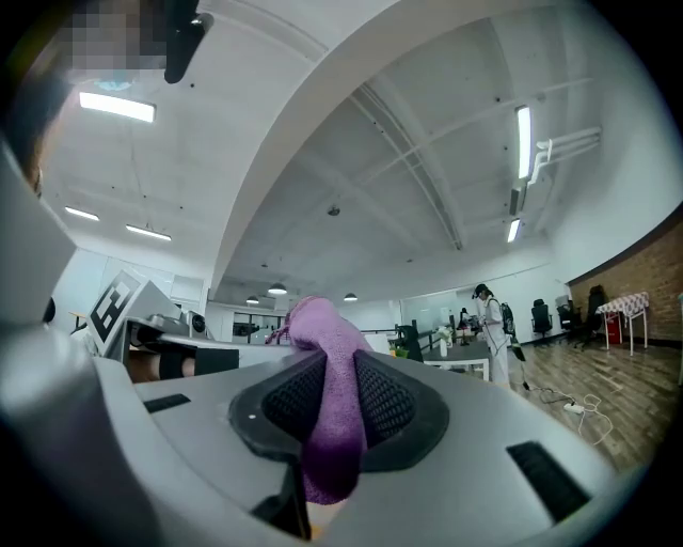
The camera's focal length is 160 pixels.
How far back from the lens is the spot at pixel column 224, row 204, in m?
Approx. 3.11 m
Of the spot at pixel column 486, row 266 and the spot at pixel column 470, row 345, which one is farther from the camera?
The spot at pixel column 486, row 266
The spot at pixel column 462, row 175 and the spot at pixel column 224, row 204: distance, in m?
Approx. 5.03 m
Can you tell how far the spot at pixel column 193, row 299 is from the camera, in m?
Approx. 4.01 m
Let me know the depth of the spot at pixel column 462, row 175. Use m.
Approx. 2.29 m
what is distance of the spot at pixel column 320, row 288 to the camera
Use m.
Approx. 7.57 m
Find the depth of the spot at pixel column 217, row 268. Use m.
Approx. 2.69 m
